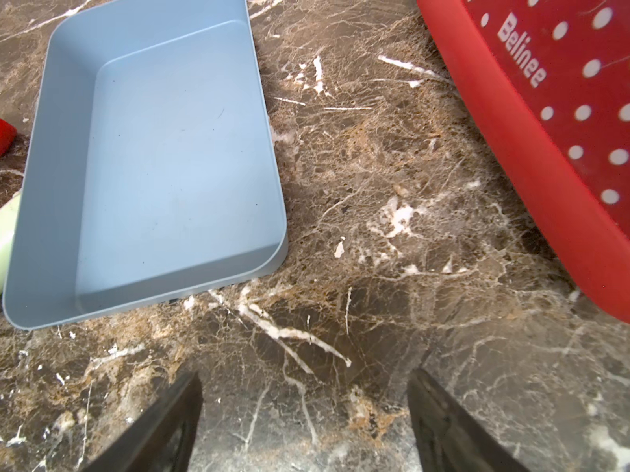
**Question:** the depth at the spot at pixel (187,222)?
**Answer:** The depth is 20.5 centimeters.

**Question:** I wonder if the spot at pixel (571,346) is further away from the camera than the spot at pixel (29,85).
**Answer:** Nope.

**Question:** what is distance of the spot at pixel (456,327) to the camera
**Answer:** I'd say 16.5 centimeters.

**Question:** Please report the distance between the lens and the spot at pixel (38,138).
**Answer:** I'd say 19.7 centimeters.

